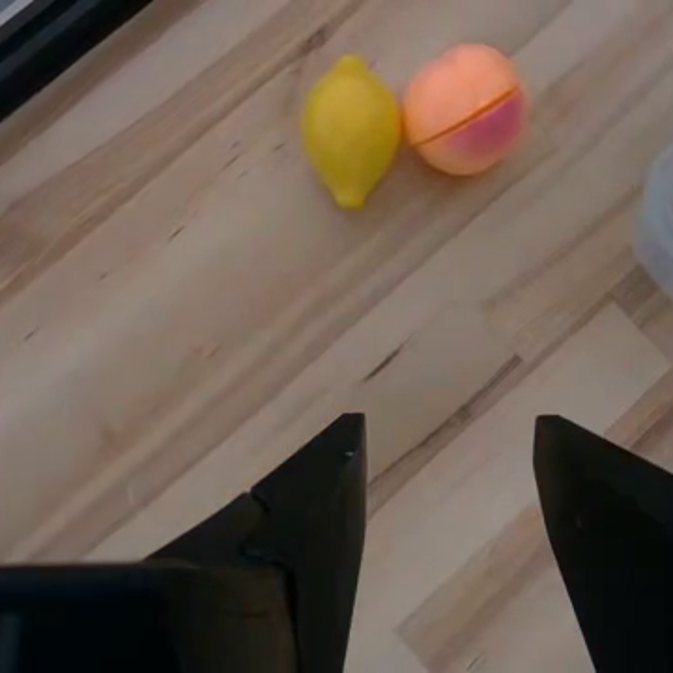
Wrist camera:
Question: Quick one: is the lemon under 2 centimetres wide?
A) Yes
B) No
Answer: B)

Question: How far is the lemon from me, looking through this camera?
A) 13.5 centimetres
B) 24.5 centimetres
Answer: B)

